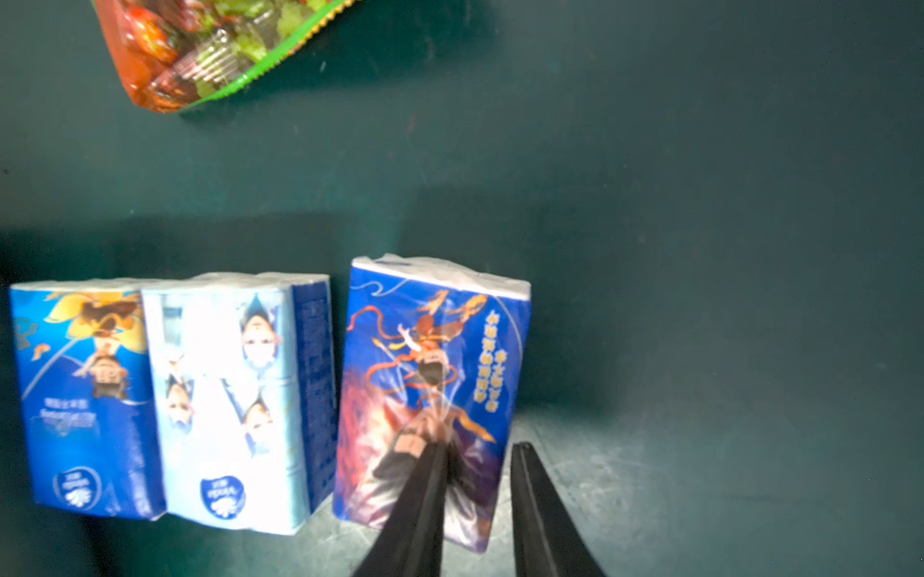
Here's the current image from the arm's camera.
Scanning this image left to right, as in English, would you reach the blue-white tissue pack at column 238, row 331 before or after the centre?
Answer: before
Is 'go left' good advice for getting the gripper to the blue-white tissue pack, judging by the camera view?
Answer: yes
